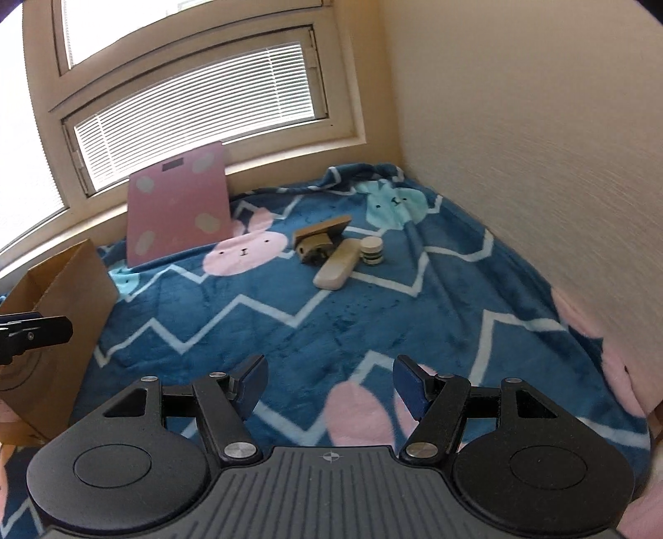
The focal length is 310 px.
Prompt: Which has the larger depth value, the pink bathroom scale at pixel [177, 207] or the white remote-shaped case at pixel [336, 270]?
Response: pink bathroom scale

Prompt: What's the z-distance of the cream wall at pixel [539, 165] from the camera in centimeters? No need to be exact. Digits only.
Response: 27

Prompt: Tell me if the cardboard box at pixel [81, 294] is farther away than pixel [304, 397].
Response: Yes.

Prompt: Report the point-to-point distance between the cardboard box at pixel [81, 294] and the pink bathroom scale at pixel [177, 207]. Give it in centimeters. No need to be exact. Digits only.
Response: 29

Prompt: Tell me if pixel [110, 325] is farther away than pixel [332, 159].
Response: No.

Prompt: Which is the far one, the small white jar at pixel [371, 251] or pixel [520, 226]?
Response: small white jar at pixel [371, 251]

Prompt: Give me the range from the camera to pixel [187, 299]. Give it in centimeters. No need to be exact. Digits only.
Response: 45

